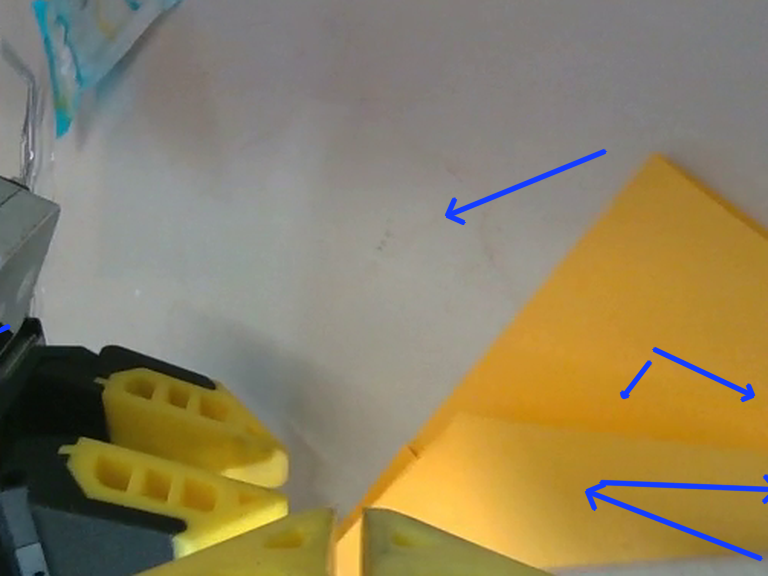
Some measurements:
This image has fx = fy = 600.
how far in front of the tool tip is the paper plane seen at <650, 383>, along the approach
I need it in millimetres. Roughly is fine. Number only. 43
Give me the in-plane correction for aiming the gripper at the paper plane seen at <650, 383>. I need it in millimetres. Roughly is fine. right by 66 and up by 1
